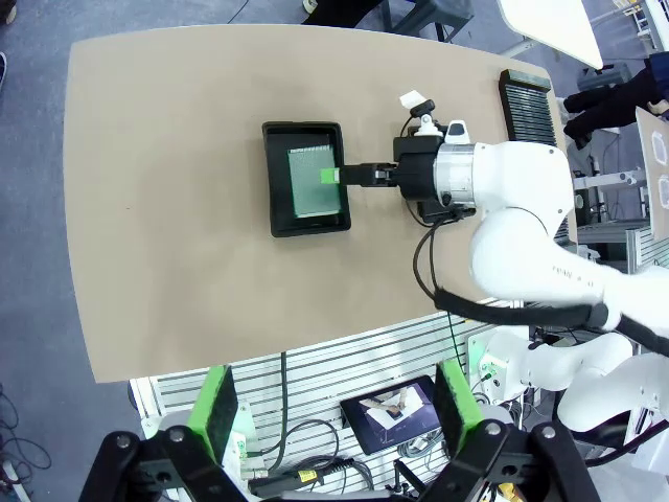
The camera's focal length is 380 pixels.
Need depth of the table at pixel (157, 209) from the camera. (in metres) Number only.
0.552
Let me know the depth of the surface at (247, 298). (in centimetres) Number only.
61.0
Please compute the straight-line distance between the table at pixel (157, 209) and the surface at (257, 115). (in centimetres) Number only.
23.1
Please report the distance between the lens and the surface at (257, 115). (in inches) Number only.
23.9
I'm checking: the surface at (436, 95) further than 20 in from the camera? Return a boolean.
true
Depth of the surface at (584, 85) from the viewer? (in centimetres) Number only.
235.4
